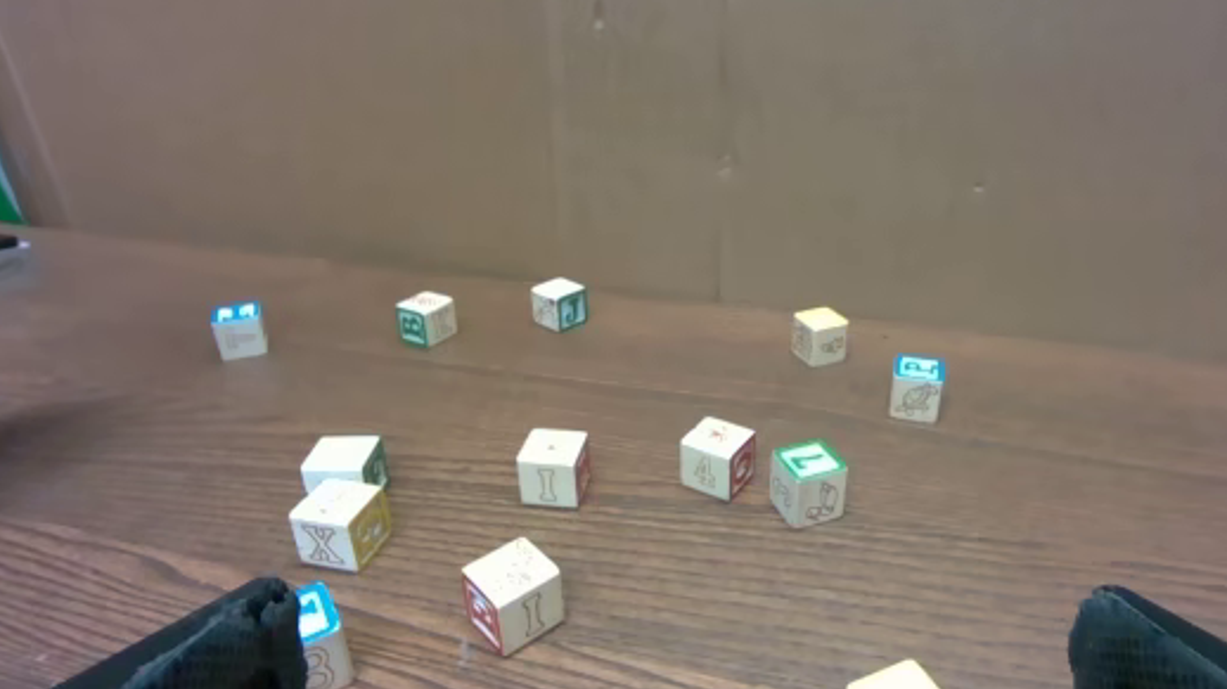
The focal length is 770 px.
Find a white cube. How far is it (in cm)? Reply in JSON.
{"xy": [515, 600], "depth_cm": 30.7}
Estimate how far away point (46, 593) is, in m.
0.346
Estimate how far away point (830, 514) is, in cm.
39.6
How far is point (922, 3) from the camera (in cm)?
50.8
